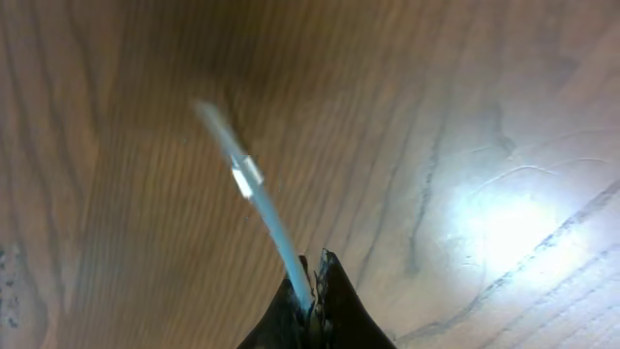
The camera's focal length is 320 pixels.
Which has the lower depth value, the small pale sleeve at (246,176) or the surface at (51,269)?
the small pale sleeve at (246,176)
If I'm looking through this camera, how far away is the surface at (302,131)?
14.7 cm
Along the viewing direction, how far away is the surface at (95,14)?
14.3 cm
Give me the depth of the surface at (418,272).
16.5 cm
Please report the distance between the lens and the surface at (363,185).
15.2 cm
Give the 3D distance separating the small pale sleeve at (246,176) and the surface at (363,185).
5.9 cm
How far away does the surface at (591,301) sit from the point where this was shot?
15.6 cm
